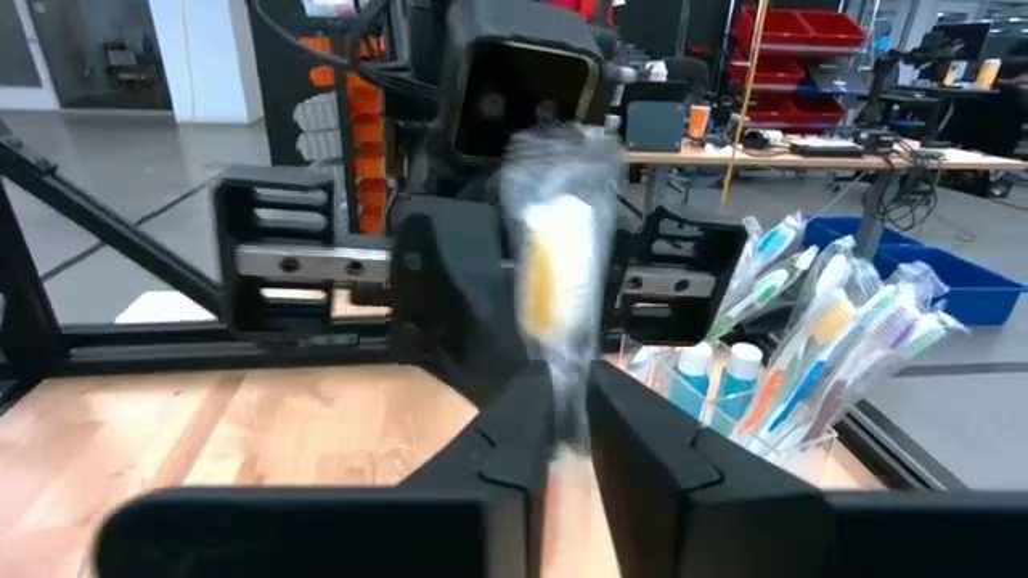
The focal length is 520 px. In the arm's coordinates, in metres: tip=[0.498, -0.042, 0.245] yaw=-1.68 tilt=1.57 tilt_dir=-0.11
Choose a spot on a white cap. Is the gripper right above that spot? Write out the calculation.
White cap: pixel (744, 362)
Going straight down, the gripper lands: below the picture
Gap right in the picture ≈ 0.164 m
Gap up in the picture ≈ 0.253 m
Picture right, in the arm's axes = (cos(yaw), sin(yaw)) = (cos(-1.68), sin(-1.68)) = (-0.109, -0.994)
Picture up, in the arm's axes = (-sin(yaw), cos(yaw)) = (0.994, -0.109)
Move = gap right × picture right + gap up × picture up = 0.164 × (-0.109, -0.994) + 0.253 × (0.994, -0.109) = (0.234, -0.191) m
New position = tip + move = (0.498, -0.042) + (0.234, -0.191) = (0.732, -0.233) m
Distance to move = √(0.234² + (-0.191)²) = 0.302 m
Lined up (within 0.02 m)? 0.302 ≥ 0.02, so no
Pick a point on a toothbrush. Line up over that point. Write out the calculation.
Toothbrush: pixel (776, 281)
Going straight down, the gripper lands: below the picture
Gap right in the picture ≈ 0.176 m
Gap up in the picture ≈ 0.254 m
Picture right, in the arm's axes = (cos(yaw), sin(yaw)) = (cos(-1.68), sin(-1.68)) = (-0.109, -0.994)
Picture up, in the arm's axes = (-sin(yaw), cos(yaw)) = (0.994, -0.109)
Move = gap right × picture right + gap up × picture up = 0.176 × (-0.109, -0.994) + 0.254 × (0.994, -0.109) = (0.233, -0.203) m
New position = tip + move = (0.498, -0.042) + (0.233, -0.203) = (0.731, -0.245) m
Distance to move = √(0.233² + (-0.203)²) = 0.309 m
Lined up to begin with (within 0.02 m)? 0.309 ≥ 0.02, so no
